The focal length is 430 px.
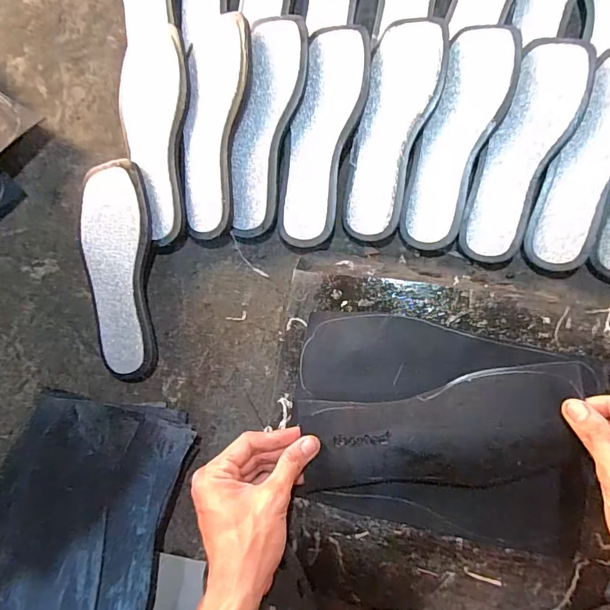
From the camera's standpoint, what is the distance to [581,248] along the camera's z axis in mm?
437

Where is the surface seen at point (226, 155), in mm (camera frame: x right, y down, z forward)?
(-85, -162, 470)

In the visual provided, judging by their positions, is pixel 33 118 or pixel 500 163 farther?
pixel 33 118

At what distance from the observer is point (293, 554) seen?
0.42 metres

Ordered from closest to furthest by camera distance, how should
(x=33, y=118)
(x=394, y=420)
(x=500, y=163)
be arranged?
(x=394, y=420), (x=500, y=163), (x=33, y=118)

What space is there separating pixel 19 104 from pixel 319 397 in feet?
1.58

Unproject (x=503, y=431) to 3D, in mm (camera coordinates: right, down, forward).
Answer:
(173, 110, 379)

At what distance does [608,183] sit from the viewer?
43.5 centimetres

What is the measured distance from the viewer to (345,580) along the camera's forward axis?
1.341 feet

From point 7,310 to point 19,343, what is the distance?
1.65 inches

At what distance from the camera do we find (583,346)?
15.81 inches

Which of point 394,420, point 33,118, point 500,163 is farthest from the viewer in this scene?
point 33,118

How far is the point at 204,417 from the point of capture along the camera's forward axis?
1.600 feet

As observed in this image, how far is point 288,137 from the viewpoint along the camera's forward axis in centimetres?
46.8

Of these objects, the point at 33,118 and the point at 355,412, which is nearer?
the point at 355,412

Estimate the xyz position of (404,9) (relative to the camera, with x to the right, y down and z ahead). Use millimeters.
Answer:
(110, -327, 481)

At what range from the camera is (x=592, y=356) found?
400mm

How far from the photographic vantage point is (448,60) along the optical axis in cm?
45.6

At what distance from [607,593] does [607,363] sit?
0.766ft

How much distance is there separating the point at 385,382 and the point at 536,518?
179 mm

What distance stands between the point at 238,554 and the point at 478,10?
0.58m

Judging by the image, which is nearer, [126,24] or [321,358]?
[321,358]

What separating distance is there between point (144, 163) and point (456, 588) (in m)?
0.53
